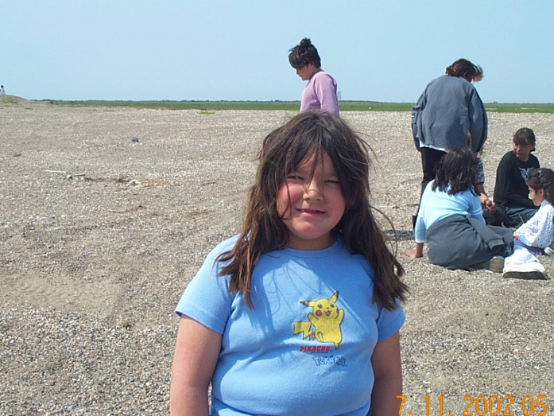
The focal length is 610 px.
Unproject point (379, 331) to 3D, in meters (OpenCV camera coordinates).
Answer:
(0.32, 0.39, 1.92)

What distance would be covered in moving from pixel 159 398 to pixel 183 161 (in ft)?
36.8

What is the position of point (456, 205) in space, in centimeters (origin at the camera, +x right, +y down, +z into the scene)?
(168, -2, 564)

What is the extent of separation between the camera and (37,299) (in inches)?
188

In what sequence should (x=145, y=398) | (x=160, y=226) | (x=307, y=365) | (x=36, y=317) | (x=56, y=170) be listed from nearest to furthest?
(x=307, y=365)
(x=145, y=398)
(x=36, y=317)
(x=160, y=226)
(x=56, y=170)

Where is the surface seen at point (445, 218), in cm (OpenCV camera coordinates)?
(157, 10, 562)

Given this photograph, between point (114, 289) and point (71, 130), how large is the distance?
58.3 feet

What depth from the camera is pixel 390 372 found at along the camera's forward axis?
198 cm

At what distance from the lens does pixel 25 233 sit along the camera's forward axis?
6.82 metres

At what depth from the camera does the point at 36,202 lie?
28.9ft

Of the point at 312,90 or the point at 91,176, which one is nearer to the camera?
the point at 312,90

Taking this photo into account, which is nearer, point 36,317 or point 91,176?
point 36,317

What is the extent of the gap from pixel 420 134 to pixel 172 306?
10.8ft

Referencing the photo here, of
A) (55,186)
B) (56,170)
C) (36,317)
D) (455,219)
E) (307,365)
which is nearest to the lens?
(307,365)

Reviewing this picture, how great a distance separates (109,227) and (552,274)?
482 cm

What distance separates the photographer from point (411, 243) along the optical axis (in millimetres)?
6585

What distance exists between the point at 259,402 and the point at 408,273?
3.76 meters

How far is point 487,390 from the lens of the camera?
3.29 m

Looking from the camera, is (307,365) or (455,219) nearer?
(307,365)

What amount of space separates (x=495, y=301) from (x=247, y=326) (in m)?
3.28

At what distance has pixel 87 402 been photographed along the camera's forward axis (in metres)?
3.25

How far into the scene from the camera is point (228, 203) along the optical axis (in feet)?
29.0

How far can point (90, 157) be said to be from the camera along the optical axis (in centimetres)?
1508
